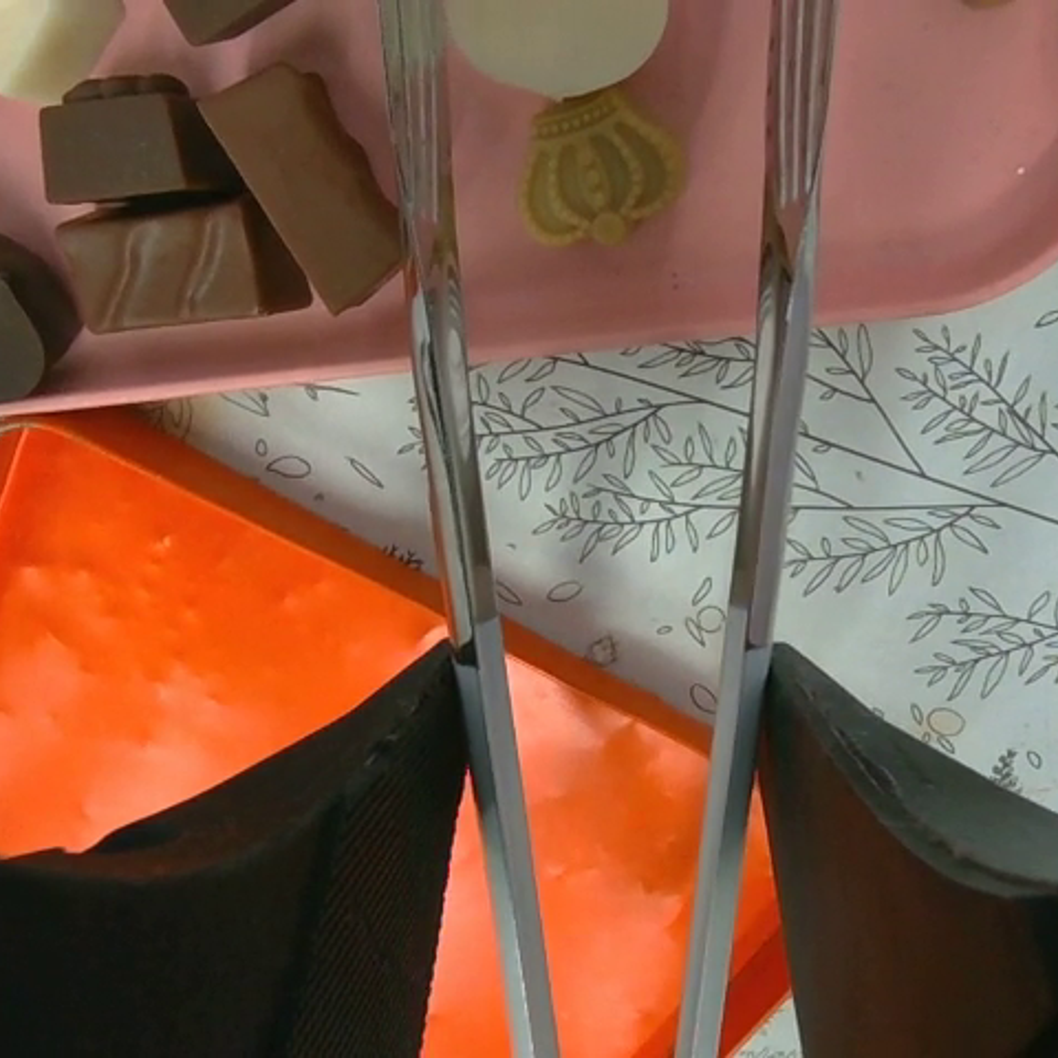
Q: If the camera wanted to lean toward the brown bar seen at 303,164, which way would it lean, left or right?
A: left
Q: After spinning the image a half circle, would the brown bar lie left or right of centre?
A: right
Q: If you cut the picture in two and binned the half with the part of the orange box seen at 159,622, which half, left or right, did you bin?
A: left
